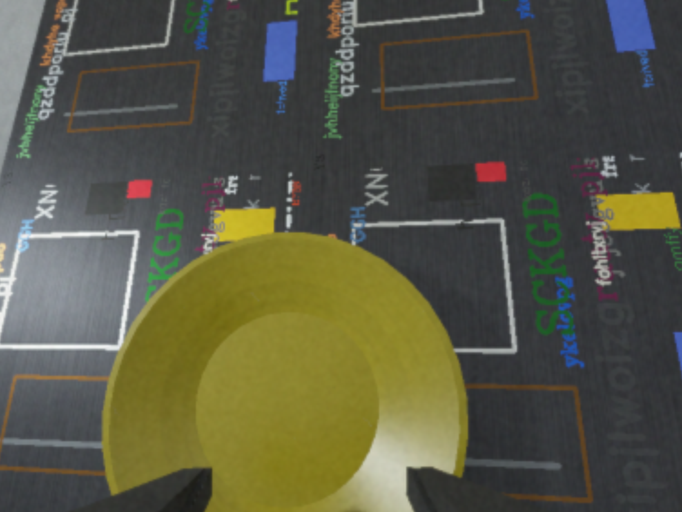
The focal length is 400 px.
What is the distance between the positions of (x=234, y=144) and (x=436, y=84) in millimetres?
110

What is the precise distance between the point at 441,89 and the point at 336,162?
0.066 meters

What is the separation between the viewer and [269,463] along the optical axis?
0.156m

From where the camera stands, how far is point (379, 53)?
0.745 feet

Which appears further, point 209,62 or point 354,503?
point 209,62

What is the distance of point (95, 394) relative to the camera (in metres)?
0.176

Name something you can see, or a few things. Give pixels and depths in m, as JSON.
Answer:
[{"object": "plate", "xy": [289, 416], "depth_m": 0.162}]

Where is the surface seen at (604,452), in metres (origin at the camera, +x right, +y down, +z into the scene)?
(0.101, 0.076, 0.152)

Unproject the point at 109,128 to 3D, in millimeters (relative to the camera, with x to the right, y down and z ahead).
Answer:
(-133, -72, 228)

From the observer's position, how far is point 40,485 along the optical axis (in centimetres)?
16.4

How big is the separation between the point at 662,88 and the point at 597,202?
69mm

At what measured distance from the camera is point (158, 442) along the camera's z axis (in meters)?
0.155

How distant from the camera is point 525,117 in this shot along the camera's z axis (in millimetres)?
206

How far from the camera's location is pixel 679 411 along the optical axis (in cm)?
15.6

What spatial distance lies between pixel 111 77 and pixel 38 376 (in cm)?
17.5

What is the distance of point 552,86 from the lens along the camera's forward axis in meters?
0.210
